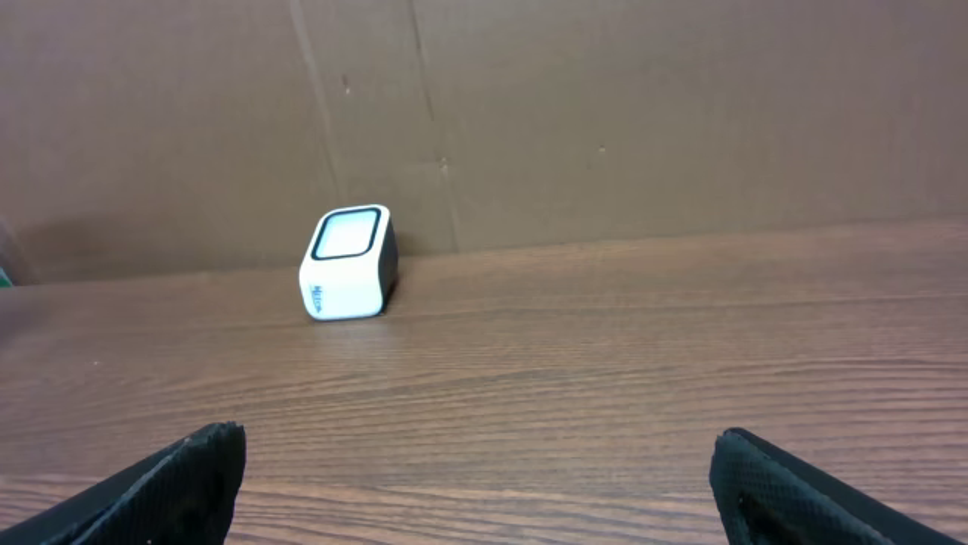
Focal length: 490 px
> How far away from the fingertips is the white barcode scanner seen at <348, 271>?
Approximately 17.1 in.
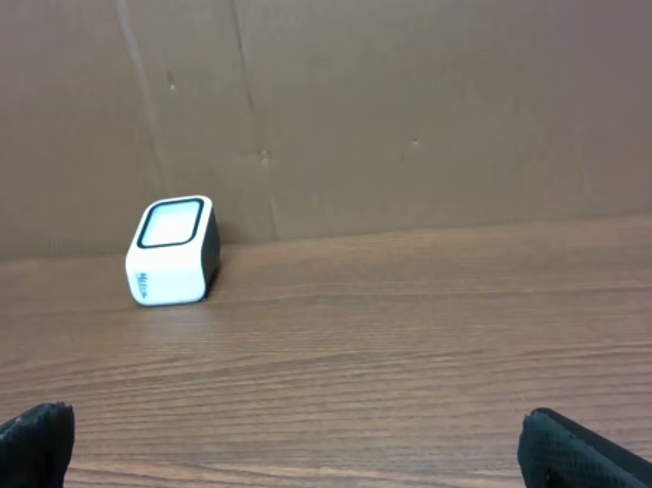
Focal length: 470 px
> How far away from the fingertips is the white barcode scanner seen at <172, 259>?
Approximately 17.2 in.
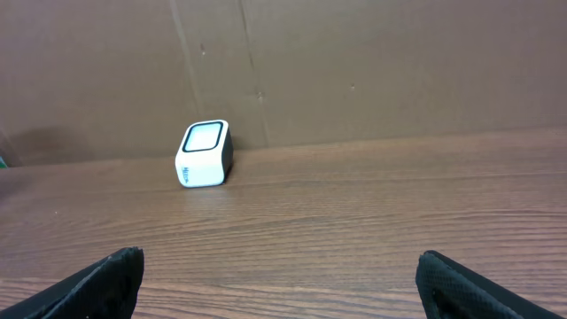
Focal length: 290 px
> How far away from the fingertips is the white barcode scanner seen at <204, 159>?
Approximately 17.2 in.
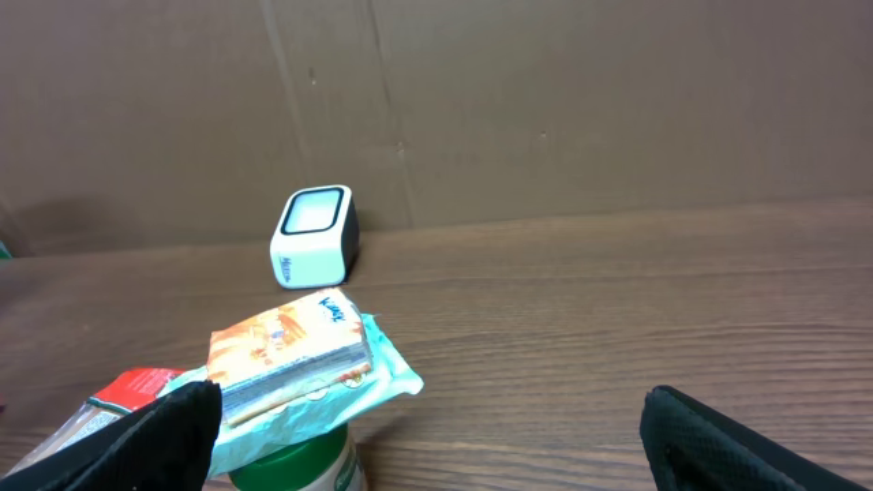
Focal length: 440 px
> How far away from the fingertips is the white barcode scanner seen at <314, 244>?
Approximately 17.2 in.
